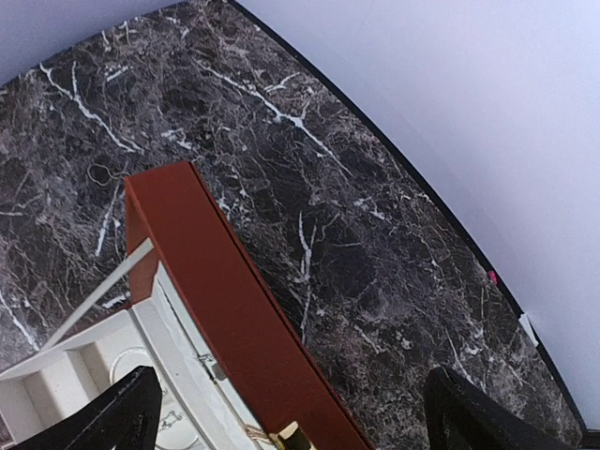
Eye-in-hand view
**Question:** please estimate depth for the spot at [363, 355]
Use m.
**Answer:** The spot at [363, 355] sits about 0.318 m away.

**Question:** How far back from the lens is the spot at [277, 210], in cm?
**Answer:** Roughly 35.9 cm.

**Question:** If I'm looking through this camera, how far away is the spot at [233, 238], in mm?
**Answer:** I'd say 111 mm.

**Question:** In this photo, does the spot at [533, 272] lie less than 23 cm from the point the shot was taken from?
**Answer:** No.

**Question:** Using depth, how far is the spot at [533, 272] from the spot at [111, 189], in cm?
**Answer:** About 55.7 cm.

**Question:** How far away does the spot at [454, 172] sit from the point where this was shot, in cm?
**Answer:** About 39.6 cm from the camera.

